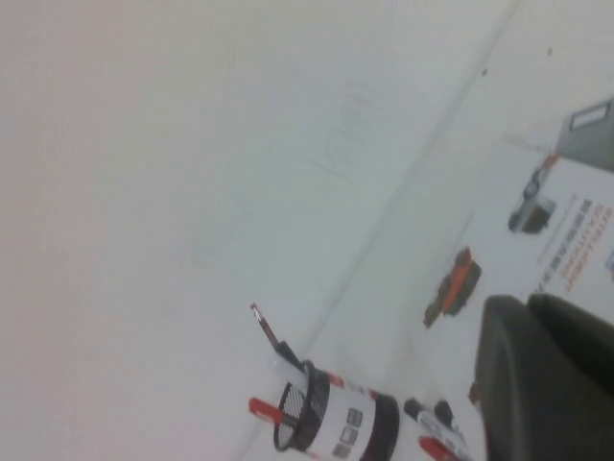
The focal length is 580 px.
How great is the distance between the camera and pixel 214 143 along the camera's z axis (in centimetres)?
82.4

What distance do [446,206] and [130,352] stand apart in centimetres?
58.5

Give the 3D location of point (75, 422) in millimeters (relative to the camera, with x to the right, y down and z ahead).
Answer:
(-391, 324, 1022)

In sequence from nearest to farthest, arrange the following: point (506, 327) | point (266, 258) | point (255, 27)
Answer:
point (506, 327) < point (255, 27) < point (266, 258)

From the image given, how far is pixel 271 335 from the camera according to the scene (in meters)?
0.649

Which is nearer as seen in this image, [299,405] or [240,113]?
[299,405]

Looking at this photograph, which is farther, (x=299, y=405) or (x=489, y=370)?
(x=299, y=405)

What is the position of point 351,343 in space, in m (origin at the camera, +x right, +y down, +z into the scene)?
(0.072, 0.147, 0.803)

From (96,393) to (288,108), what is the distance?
59.0 cm

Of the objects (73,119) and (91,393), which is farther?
(91,393)

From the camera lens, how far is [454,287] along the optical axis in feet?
1.925

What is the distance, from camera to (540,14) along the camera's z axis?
0.658 metres

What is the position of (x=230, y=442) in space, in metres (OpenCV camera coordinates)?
(-0.128, 0.383, 1.087)

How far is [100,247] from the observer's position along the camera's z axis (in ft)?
2.889

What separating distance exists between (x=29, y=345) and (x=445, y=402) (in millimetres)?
711

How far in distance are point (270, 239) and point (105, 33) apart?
14.40 inches

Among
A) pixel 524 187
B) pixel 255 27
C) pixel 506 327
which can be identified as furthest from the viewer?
pixel 255 27

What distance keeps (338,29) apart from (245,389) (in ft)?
2.069

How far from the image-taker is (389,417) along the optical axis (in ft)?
1.948

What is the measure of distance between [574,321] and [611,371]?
0.051 ft

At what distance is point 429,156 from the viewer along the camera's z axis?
81.4 cm

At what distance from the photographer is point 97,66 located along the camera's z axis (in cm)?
76.9

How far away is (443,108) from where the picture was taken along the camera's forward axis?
0.805 metres
